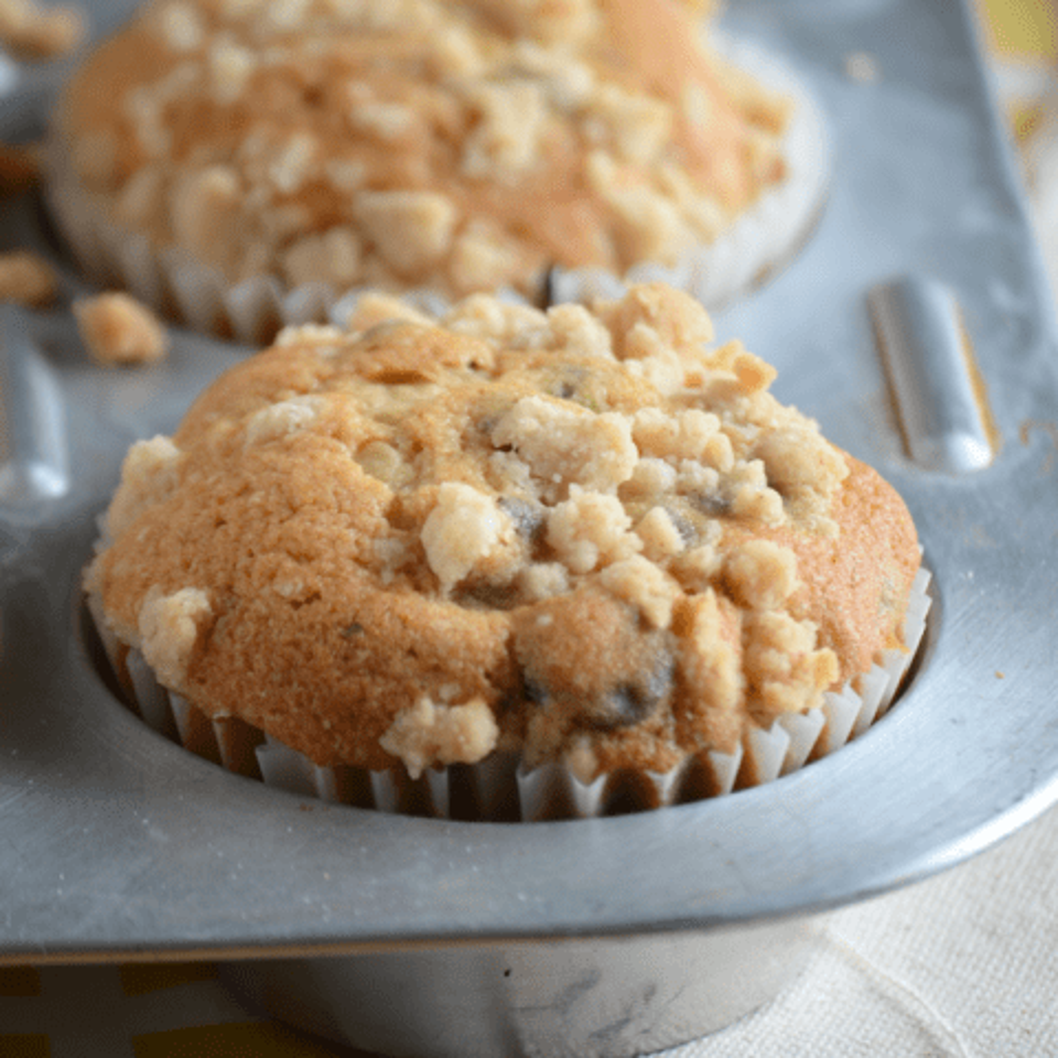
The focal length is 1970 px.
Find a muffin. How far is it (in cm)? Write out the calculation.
Pixel: (510, 565)
Edge pixels: (100, 552), (920, 585)
Apparent span = √((920 − 100)² + (585 − 552)²) = 821 px
Physical span ≈ 6.6 cm
Depth = focal length × physical span / apparent span = 1970 × 6.6 / 821 = 15.8 cm
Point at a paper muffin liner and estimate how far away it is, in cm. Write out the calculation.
Pixel: (505, 772)
Edge pixels: (162, 732), (889, 706)
Apparent span = √((889 − 162)² + (732 − 706)²) = 727 px
Physical span ≈ 5.8 cm
Depth = focal length × physical span / apparent span = 1970 × 5.8 / 727 = 15.7 cm
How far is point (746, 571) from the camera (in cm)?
15.4
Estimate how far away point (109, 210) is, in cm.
22.3
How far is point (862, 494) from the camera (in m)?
0.166
